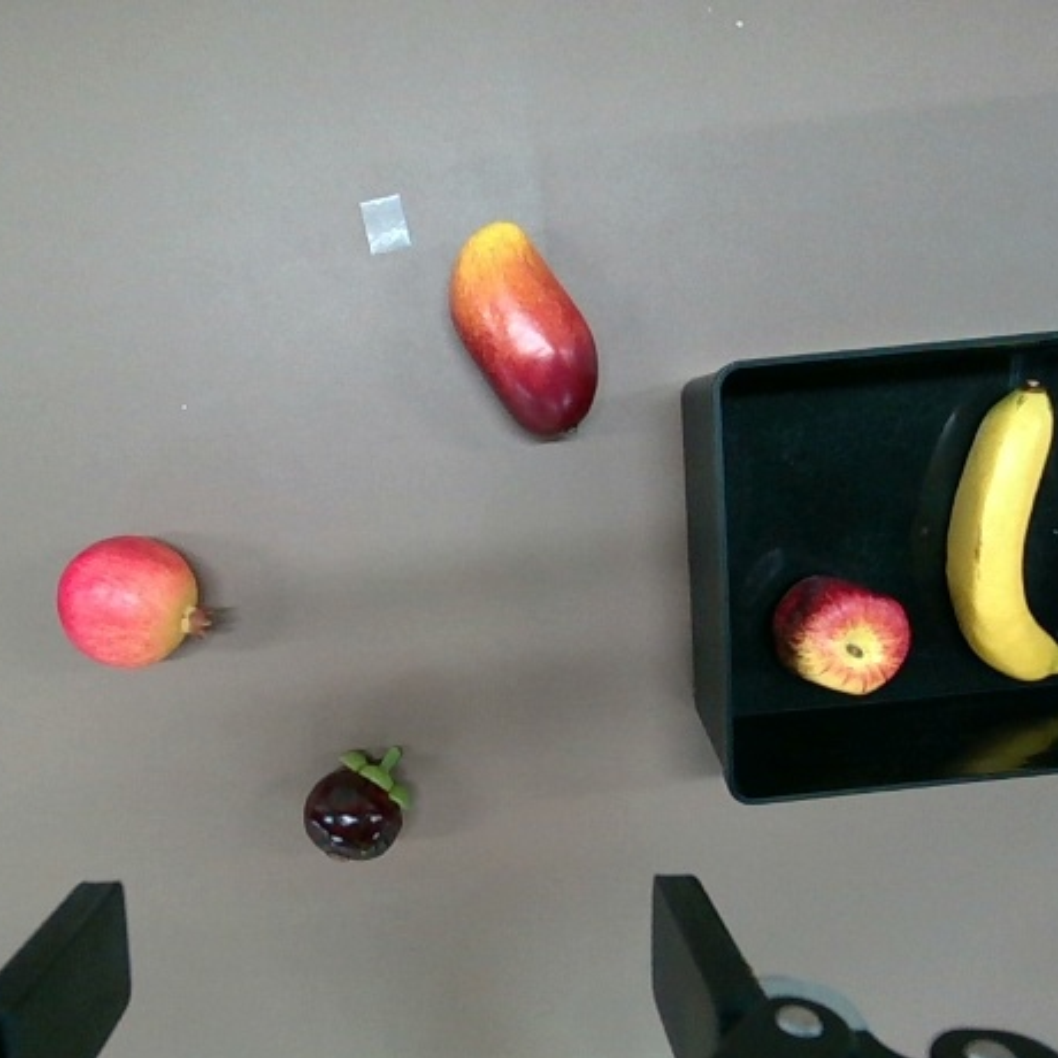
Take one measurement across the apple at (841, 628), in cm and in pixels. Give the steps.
Physical span ~ 6.1 cm
Edges: (820, 683), (859, 585)
Apparent span = sqrt((859 - 820)**2 + (683 - 585)**2) = 105 px
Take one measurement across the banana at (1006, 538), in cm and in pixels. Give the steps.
Physical span ~ 16.5 cm
Edges: (986, 418), (1030, 678)
Apparent span = sqrt((1030 - 986)**2 + (678 - 418)**2) = 264 px
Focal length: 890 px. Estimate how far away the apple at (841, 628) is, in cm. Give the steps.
Depth = focal length * physical span / apparent span = 890 * 6.1 / 105 = 51.7 cm
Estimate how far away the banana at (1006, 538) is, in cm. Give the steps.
Depth = focal length * physical span / apparent span = 890 * 16.5 / 264 = 55.6 cm
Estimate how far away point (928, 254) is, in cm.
52.5
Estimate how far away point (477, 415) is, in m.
0.541
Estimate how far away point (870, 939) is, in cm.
61.9
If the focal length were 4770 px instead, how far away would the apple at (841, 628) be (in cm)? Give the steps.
Depth = focal length * physical span / apparent span = 4770 * 6.1 / 105 = 277.1 cm
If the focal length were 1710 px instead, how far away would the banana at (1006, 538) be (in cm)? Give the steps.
Depth = focal length * physical span / apparent span = 1710 * 16.5 / 264 = 106.9 cm
